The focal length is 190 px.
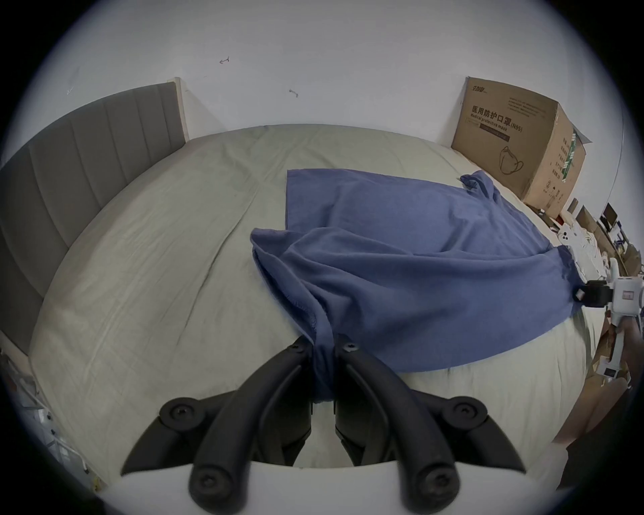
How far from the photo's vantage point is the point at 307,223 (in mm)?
231

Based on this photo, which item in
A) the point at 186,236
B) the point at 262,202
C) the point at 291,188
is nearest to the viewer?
the point at 186,236

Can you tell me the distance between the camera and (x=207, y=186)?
305mm

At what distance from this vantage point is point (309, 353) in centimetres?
8.7

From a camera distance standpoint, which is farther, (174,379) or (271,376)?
(174,379)

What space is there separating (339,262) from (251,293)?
0.09 m

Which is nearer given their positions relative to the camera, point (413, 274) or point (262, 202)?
point (413, 274)

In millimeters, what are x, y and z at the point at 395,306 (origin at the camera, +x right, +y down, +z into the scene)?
(62, 41, 151)

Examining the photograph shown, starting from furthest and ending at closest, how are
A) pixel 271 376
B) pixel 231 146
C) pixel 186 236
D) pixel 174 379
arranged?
1. pixel 231 146
2. pixel 186 236
3. pixel 174 379
4. pixel 271 376

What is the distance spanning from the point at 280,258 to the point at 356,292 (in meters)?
0.08

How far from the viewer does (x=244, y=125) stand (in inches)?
30.26

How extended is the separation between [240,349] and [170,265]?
14.0 centimetres

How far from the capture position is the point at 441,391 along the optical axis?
0.378 ft

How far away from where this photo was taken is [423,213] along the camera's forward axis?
27.2 centimetres

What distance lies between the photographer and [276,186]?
297mm

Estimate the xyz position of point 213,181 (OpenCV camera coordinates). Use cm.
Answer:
(-21.5, -15.1, 31.8)

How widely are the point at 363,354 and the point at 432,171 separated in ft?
1.69

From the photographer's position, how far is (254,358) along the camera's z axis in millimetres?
125

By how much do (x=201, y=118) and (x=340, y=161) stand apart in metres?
0.90

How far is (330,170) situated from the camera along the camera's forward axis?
337 mm

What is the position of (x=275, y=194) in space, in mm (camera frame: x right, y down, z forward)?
(-72, -99, 279)

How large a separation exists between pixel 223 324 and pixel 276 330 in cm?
4.7

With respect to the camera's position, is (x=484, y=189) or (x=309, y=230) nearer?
(x=309, y=230)
